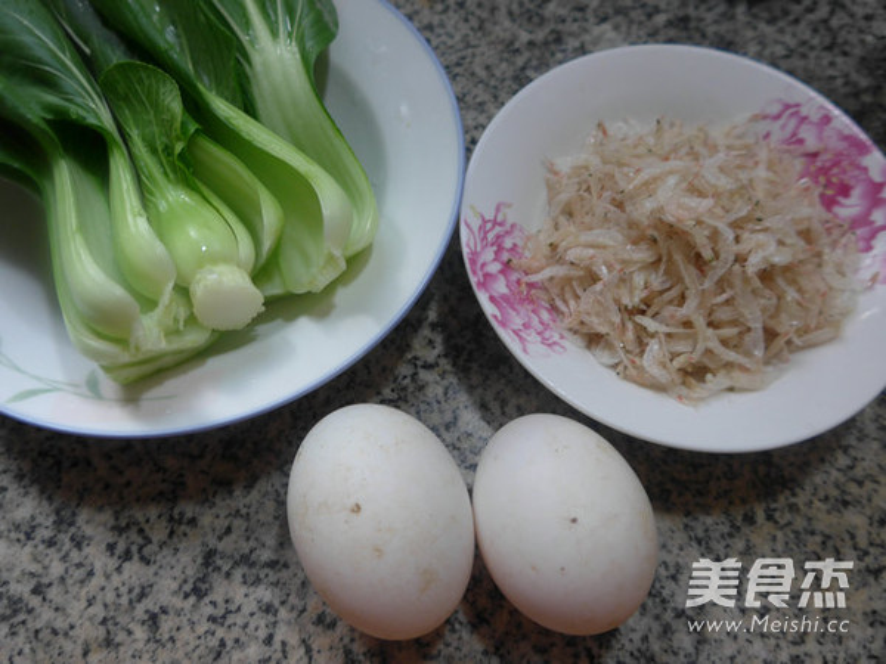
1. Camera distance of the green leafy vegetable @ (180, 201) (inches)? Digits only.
9.5
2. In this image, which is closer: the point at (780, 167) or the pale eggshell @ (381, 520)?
pale eggshell @ (381, 520)
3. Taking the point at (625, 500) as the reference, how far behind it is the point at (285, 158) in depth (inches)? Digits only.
1.4
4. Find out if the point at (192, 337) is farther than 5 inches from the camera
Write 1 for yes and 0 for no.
1
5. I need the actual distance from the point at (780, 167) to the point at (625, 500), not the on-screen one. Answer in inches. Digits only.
5.4
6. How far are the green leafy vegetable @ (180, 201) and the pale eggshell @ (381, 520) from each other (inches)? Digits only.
4.5
